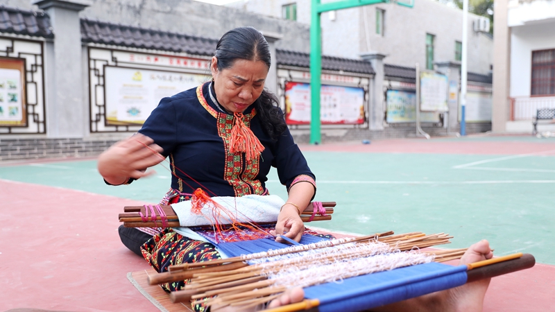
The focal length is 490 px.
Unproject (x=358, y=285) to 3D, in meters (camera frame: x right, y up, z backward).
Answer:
(0.21, -0.33, -1.26)

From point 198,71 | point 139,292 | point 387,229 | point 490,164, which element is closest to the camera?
point 139,292

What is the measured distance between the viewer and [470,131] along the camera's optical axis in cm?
1989

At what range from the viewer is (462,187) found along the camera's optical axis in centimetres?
456

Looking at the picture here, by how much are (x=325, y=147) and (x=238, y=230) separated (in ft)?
33.9

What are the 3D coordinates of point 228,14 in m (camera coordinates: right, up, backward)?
(-1.45, 4.19, -14.47)

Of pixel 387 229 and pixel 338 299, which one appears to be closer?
pixel 338 299

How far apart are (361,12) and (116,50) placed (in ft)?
33.8

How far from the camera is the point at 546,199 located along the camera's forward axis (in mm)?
3828

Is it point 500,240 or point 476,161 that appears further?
point 476,161

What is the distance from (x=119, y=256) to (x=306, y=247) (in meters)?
1.22

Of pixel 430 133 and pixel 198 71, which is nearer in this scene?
pixel 198 71

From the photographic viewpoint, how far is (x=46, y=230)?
9.73 ft

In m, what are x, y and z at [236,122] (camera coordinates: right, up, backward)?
(-0.17, 0.14, -2.00)

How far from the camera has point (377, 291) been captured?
1217 millimetres

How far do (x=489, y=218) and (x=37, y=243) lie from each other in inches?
106

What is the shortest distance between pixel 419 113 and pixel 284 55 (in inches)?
252

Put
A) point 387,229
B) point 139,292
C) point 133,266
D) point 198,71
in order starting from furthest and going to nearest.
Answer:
point 198,71, point 387,229, point 133,266, point 139,292

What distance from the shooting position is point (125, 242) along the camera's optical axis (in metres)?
2.52

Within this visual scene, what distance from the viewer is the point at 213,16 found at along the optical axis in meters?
14.0

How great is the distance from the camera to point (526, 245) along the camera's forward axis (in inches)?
97.0

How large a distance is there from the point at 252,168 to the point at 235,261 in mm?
644

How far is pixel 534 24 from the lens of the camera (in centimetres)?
1728
